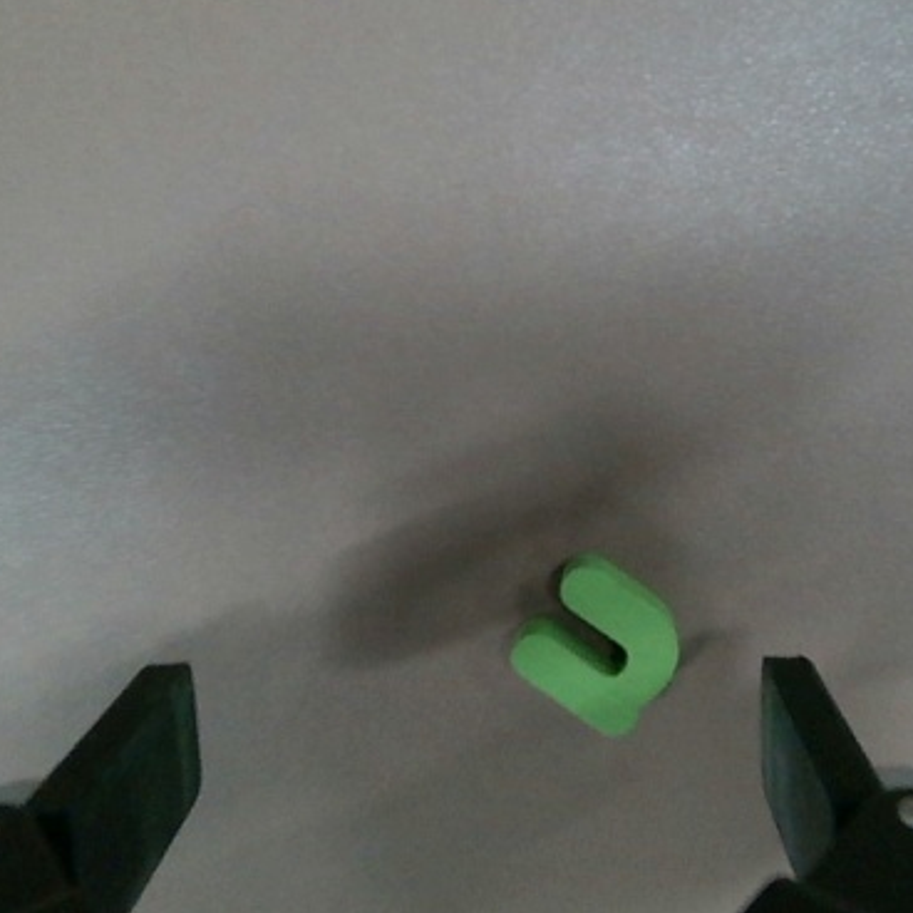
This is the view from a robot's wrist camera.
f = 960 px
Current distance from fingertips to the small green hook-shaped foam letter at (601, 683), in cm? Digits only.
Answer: 2.1
